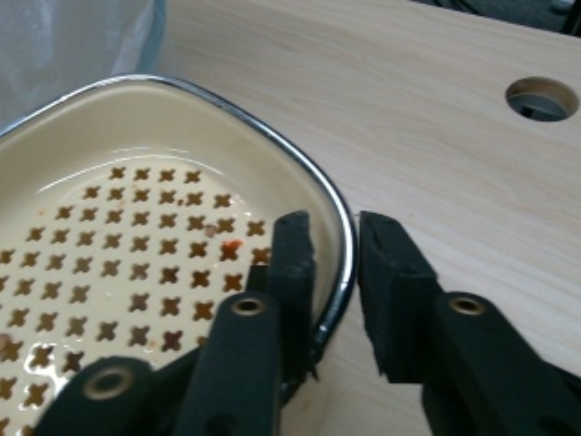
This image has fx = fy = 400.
<question>Depth to pixel [238, 329], please.
Options: 2.7 centimeters | 6.6 centimeters | 1.7 centimeters | 4.2 centimeters</question>
<answer>6.6 centimeters</answer>
<question>Please give distance of pixel [98, 291] from pixel [238, 329].
Options: 23.3 centimeters | 11.3 centimeters</question>
<answer>11.3 centimeters</answer>
<question>Which is at a greater distance from the camera, pixel [118, 298] or pixel [362, 115]?
Options: pixel [118, 298] | pixel [362, 115]</question>
<answer>pixel [362, 115]</answer>
<question>How far is pixel [520, 209] from me, looking through this camera?
Options: 24.1 centimeters | 51.7 centimeters</question>
<answer>24.1 centimeters</answer>
